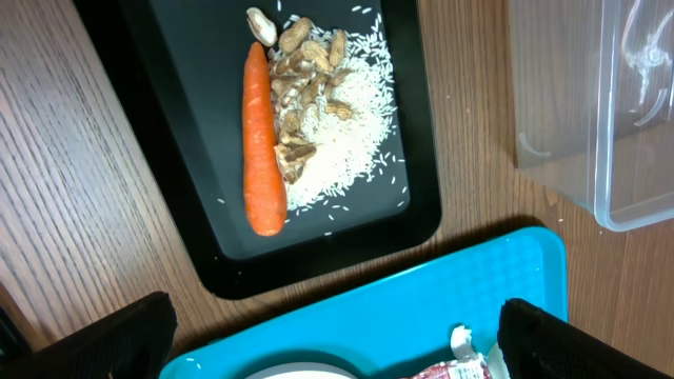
The sideways correction needed to align the end effector with the teal plastic serving tray near <373, 332> is 36 millimetres right.
Measured at the fingertips, my distance to the black tray near <172, 43> is 215 millimetres.
The along-axis distance from the fingertips to the teal plastic serving tray near <373, 332> works out to 176 millimetres.
The gripper's vertical error to the teal plastic serving tray near <373, 332>, expressed in its own frame, is 208 millimetres down.
Measured left/right from the fingertips, the carrot near <263, 180> sits 52 millimetres left.
